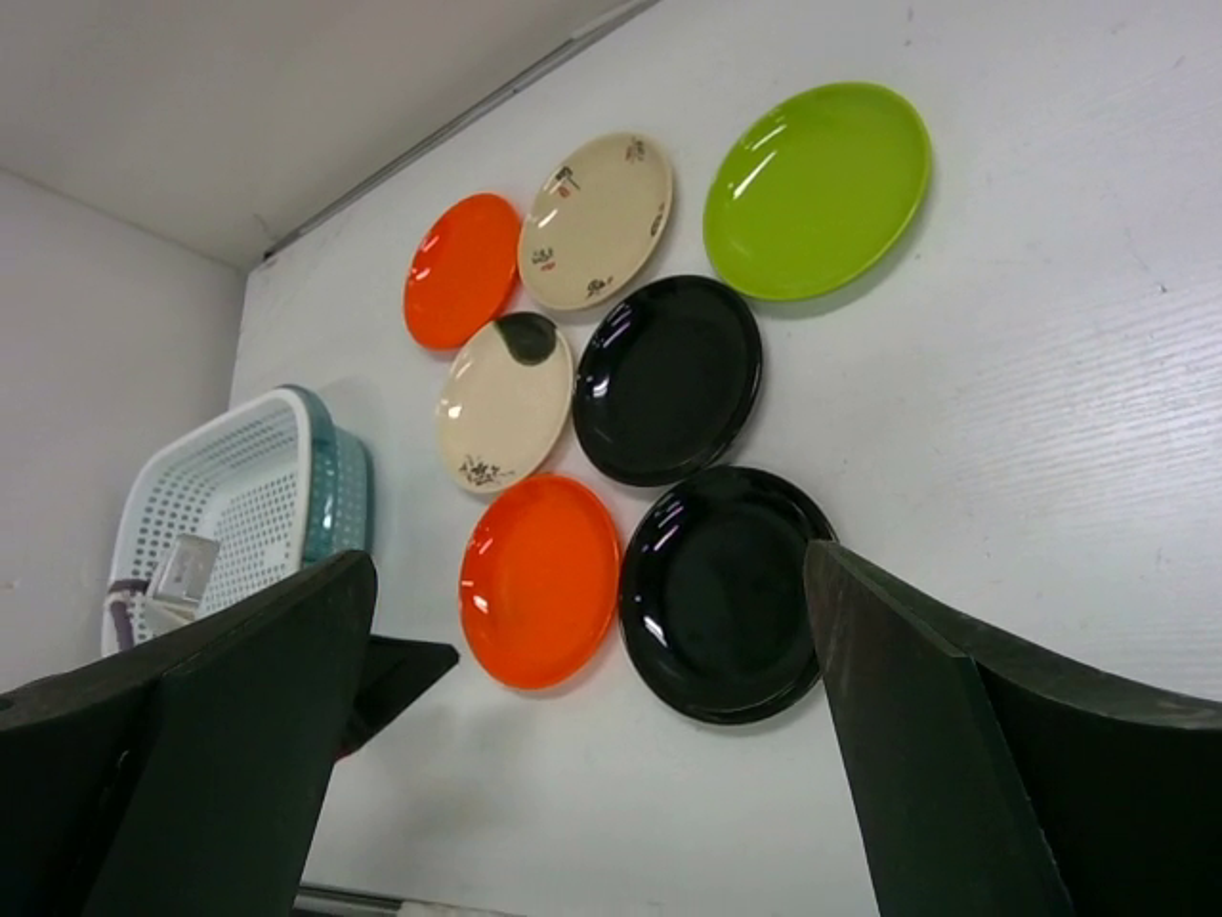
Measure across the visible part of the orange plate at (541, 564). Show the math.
Real span ≈ 15.1 cm
Edges: (532, 689), (546, 474)
Span in pixels = √((546 − 532)² + (689 − 474)²) = 215 px
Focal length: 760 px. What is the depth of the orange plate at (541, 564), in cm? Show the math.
Distance = focal length × real span / span in pixels = 760 × 15.1 / 215 = 53.4 cm
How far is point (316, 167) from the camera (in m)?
0.850
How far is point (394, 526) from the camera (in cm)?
66.3
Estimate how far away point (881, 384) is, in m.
0.431
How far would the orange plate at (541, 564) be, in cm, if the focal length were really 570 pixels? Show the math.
Distance = focal length × real span / span in pixels = 570 × 15.1 / 215 = 40.0 cm
